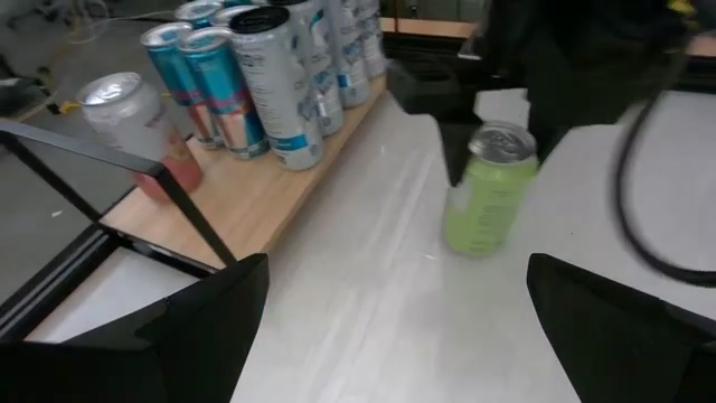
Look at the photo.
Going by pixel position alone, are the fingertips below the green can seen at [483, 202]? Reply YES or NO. YES
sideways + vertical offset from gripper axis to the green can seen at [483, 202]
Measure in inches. right: 3.4in, then down: 1.6in
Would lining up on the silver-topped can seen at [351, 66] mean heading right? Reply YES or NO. NO
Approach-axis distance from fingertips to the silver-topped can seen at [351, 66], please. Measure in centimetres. 36.1cm
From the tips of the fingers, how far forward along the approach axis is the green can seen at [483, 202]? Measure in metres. 0.175m
